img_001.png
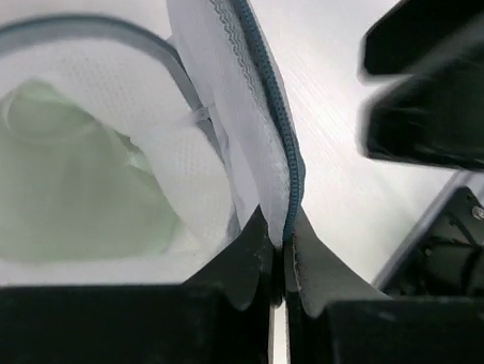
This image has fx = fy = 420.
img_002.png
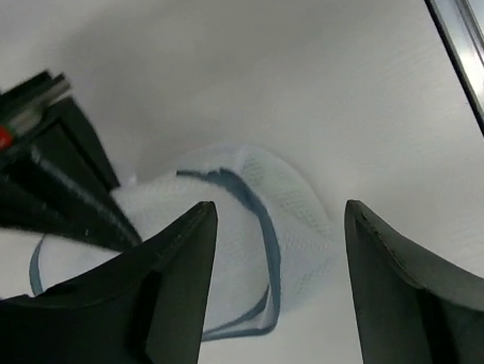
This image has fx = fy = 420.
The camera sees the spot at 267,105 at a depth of 32.3 centimeters.
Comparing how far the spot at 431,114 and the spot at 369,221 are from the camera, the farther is the spot at 431,114.
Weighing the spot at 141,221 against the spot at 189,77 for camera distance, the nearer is the spot at 141,221.
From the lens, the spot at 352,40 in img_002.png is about 28.7 centimeters away.
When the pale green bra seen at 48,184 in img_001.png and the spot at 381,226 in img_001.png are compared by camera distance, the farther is the spot at 381,226 in img_001.png.
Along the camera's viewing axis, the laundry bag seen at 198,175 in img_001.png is 35.1 centimeters out.
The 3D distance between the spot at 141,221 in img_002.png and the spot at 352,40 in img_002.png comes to 18.8 centimeters.
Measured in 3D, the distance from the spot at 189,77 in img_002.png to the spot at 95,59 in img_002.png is 9.0 centimeters.
